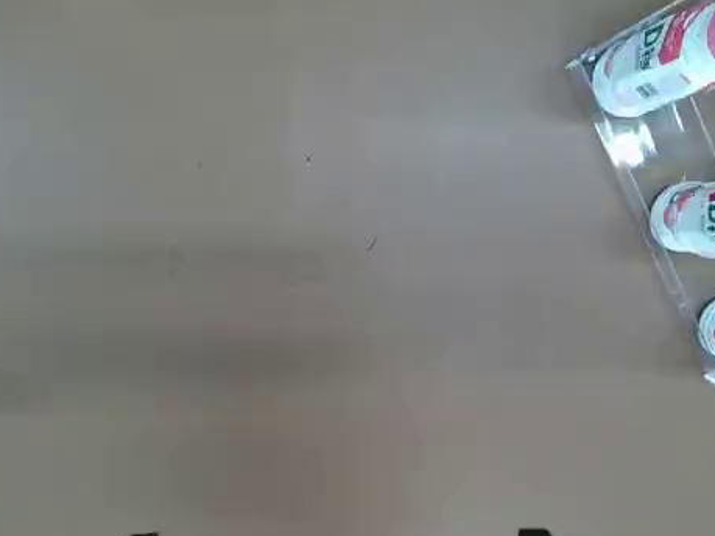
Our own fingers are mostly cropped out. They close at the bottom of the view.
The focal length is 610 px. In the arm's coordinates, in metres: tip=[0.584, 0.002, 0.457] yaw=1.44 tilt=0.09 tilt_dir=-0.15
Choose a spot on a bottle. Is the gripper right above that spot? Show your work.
Bottle: pixel (697, 47)
Going straight down, the gripper lands at: (372, 288)
Gap right in the image ≈ 0.213 m
Gap up in the image ≈ 0.179 m
Image right, in the arm's axes = (cos(yaw), sin(yaw)) = (cos(1.44), sin(1.44)) = (0.130, 0.991)
Image up, in the arm's axes = (-sin(yaw), cos(yaw)) = (-0.991, 0.130)
Move = gap right · image right + gap up · image up = 0.213 · (0.130, 0.991) + 0.179 · (-0.991, 0.130) = (-0.150, 0.234) m
Target = tip + move = (0.584, 0.002) + (-0.150, 0.234) = (0.434, 0.236) m
Length of the move = √((-0.150)² + 0.234²) = 0.278 m
Lined up (within 0.02 m)? 0.278 ≥ 0.02, so no
